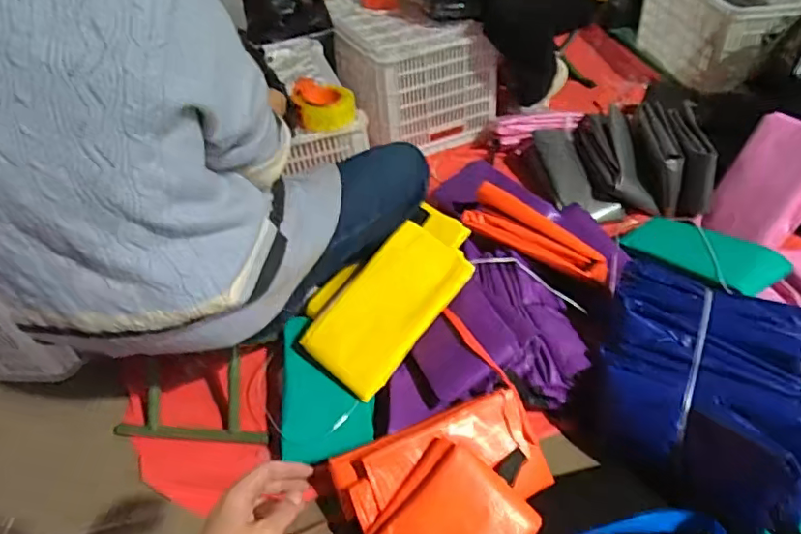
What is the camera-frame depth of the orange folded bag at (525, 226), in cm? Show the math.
Opposite edges: (476, 198), (608, 277)
True size across the line of sight ≈ 30.8 cm
Size in the image = √((608 - 476)² + (277 - 198)²) = 154 px
Focal length ≈ 540 px
Depth = focal length · true size / size in the image = 540 · 30.8 / 154 = 108.0 cm
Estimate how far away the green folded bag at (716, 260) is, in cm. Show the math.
Opposite edges: (628, 232), (782, 280)
True size across the line of sight ≈ 35.6 cm
Size in the image = √((782 - 628)² + (280 - 232)²) = 161 px
Depth = focal length · true size / size in the image = 540 · 35.6 / 161 = 119.4 cm
